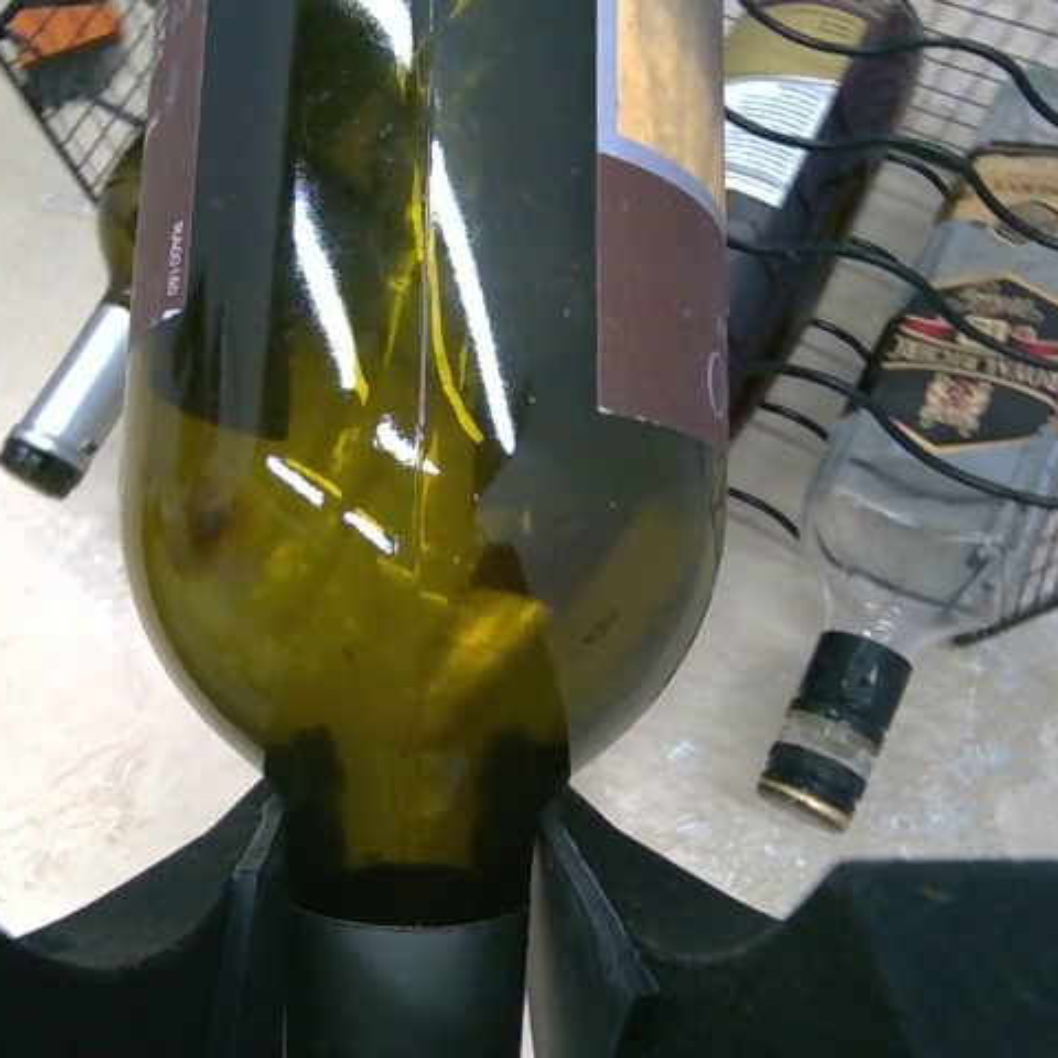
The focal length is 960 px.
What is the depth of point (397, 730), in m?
0.097
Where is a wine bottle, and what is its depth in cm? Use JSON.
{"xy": [428, 435], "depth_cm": 9.1}
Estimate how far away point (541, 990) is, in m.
0.099
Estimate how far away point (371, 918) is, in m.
0.102
